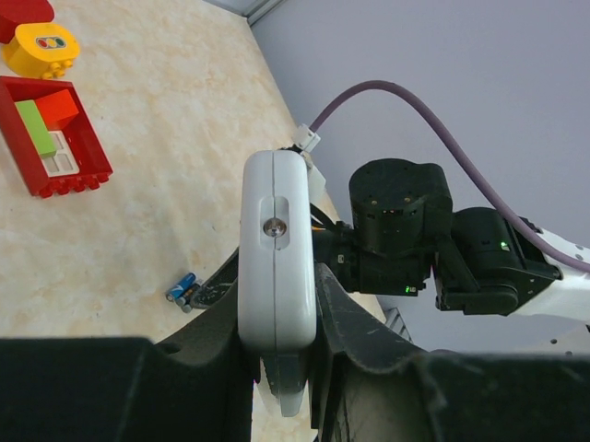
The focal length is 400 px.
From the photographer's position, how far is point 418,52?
0.761 meters

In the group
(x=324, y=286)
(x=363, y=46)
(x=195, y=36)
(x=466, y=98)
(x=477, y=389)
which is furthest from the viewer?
(x=363, y=46)

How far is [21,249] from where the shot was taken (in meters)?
0.313

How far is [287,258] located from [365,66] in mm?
800

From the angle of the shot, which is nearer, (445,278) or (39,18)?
(445,278)

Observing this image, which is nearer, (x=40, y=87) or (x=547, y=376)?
(x=547, y=376)

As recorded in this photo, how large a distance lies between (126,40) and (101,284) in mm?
330

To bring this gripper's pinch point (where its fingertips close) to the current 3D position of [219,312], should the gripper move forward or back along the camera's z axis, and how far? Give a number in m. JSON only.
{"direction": "back", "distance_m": 0.048}

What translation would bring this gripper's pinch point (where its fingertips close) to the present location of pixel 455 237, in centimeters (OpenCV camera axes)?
(13.2, -0.6, 17.2)

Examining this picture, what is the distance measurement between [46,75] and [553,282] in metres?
0.482

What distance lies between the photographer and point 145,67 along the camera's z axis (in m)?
0.520

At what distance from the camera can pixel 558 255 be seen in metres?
0.310

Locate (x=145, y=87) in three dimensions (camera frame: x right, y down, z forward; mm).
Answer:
(-192, -171, 505)

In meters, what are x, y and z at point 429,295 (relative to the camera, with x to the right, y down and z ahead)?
(0.288, 0.160, 0.862)

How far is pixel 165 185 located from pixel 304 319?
418mm

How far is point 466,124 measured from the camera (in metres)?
0.748

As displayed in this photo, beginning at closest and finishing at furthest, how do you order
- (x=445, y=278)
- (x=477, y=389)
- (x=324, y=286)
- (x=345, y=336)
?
1. (x=477, y=389)
2. (x=345, y=336)
3. (x=324, y=286)
4. (x=445, y=278)

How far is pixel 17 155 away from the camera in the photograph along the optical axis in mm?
332

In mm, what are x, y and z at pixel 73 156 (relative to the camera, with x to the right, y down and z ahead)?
(-216, -63, 381)

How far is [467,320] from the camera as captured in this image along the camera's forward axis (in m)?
0.830

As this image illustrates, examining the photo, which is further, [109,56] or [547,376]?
[109,56]

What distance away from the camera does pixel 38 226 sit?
1.084ft

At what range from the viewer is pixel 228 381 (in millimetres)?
76

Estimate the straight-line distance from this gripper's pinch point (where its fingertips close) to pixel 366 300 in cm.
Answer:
67.4

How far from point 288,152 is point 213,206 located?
1.423 feet

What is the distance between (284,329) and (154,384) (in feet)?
0.150

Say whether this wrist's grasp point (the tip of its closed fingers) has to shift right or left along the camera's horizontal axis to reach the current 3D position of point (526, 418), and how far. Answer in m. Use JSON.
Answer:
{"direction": "right", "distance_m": 0.021}
